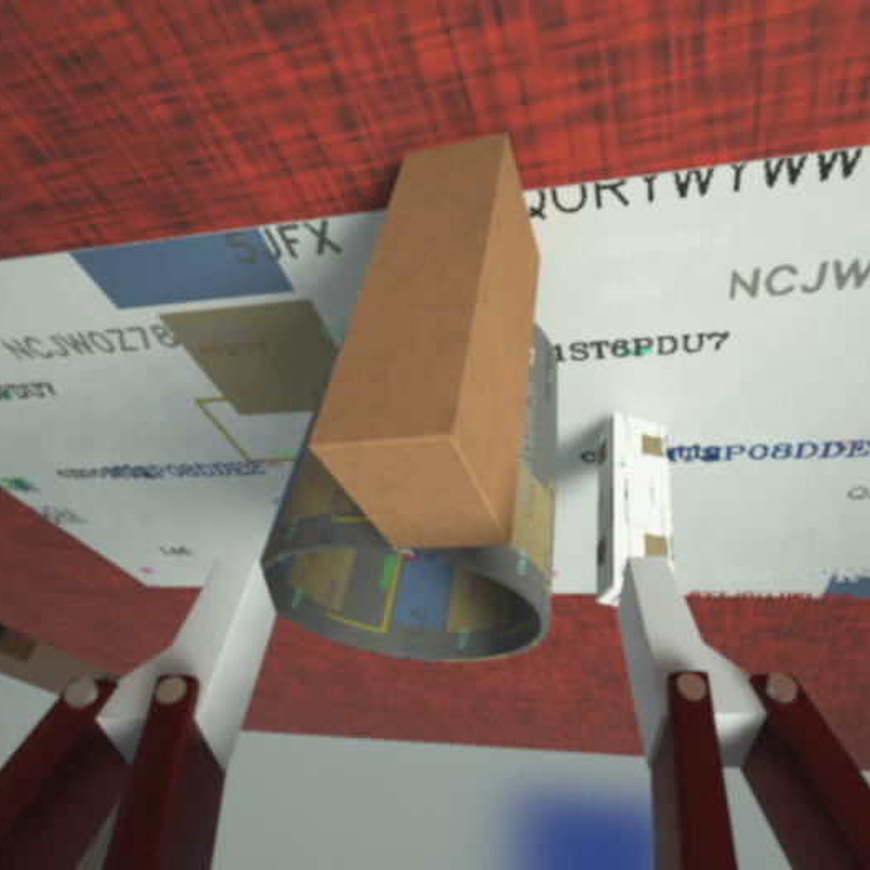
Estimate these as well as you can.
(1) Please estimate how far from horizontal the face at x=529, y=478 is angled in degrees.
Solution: 89°
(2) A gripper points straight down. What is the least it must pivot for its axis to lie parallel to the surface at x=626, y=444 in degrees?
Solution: 0°
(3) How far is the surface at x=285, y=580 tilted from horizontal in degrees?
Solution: 90°
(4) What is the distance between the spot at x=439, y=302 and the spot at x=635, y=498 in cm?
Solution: 15.6 cm
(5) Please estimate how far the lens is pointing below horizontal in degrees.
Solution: 35°
